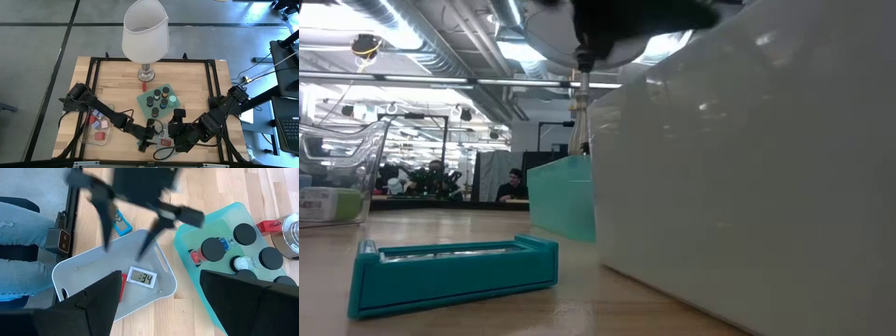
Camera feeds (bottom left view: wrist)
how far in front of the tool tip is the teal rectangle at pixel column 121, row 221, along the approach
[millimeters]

273 millimeters.

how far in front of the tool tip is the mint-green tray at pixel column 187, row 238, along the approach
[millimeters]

284 millimeters.

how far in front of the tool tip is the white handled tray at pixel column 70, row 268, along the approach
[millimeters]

181 millimeters.

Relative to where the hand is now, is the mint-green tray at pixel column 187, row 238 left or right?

Right.

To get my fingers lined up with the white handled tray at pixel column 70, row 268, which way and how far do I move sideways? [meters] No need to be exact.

0.17 meters to the left.

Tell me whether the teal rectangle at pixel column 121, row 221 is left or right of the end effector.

Left.

